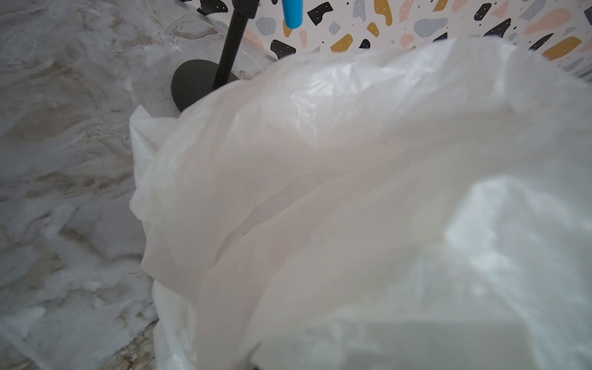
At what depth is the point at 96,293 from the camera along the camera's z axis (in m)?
0.179

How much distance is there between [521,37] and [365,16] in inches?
13.88

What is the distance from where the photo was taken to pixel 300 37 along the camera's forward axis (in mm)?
433

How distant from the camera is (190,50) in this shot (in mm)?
322

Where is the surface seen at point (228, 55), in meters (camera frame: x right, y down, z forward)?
(-0.079, -0.158, 0.253)

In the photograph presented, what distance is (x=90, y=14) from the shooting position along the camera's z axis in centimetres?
25.9

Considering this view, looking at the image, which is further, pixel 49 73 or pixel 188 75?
pixel 188 75

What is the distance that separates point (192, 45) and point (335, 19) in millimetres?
275

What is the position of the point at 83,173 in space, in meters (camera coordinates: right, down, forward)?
(-0.205, -0.019, 0.202)

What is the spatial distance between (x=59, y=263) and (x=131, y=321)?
0.075m

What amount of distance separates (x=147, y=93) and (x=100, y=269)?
19.9cm

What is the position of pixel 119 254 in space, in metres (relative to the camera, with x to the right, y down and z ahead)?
(-0.165, 0.054, 0.196)

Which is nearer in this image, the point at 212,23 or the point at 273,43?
the point at 212,23

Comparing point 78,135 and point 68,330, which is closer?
point 68,330

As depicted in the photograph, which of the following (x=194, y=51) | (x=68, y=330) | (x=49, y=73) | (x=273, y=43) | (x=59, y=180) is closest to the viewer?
(x=68, y=330)

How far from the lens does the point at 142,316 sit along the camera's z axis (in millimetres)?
190

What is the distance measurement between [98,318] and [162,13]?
38.8 cm

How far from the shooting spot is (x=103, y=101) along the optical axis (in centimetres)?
23.3

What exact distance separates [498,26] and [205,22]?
58.2 cm

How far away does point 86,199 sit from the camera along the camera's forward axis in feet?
0.645

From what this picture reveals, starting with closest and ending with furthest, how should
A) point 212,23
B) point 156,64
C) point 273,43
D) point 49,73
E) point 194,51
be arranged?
point 49,73 → point 156,64 → point 194,51 → point 212,23 → point 273,43

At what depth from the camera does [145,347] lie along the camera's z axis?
0.184 meters

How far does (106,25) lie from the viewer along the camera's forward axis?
10.41 inches
